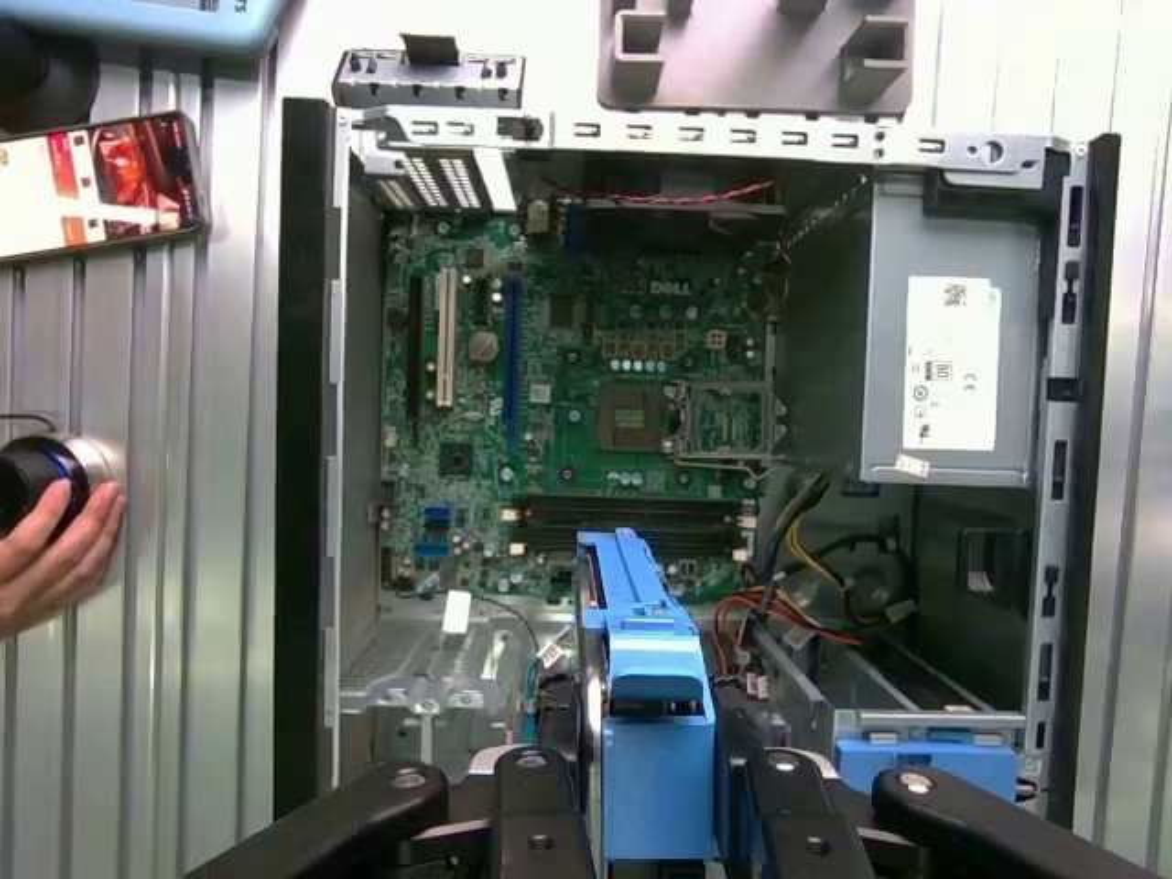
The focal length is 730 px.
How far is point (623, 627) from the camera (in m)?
0.153
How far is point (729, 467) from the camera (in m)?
0.463
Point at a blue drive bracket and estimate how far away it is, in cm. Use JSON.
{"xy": [661, 715], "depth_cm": 13.8}
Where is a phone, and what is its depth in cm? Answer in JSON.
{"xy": [103, 184], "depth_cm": 45.5}
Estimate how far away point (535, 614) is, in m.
0.472
